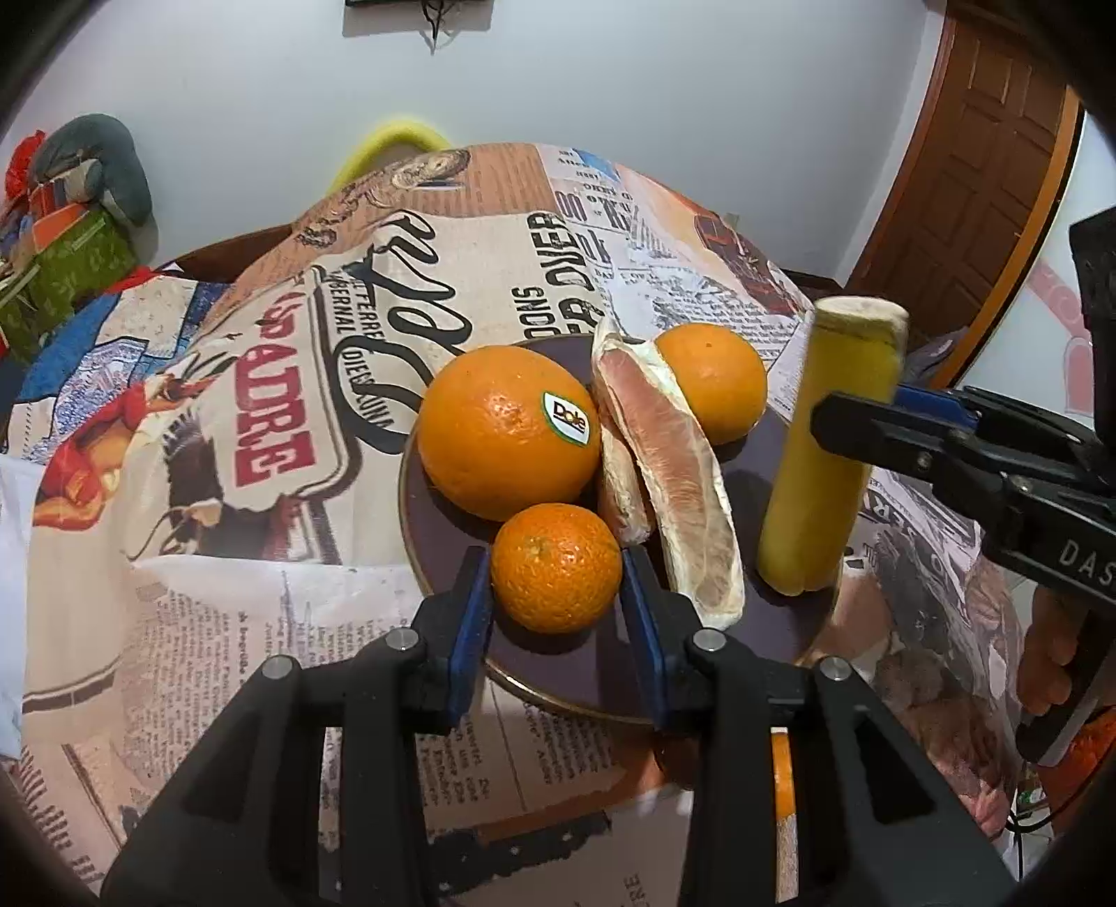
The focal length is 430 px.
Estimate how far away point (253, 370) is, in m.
0.18
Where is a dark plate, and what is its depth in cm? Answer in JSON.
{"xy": [586, 675], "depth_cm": 12.1}
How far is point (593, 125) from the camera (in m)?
1.08
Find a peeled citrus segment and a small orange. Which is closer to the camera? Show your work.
Peeled citrus segment: pixel (656, 423), depth ≈ 15.2 cm
Small orange: pixel (556, 555), depth ≈ 10.6 cm
Comparison: 10.6 < 15.2
Answer: small orange
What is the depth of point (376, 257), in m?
0.27
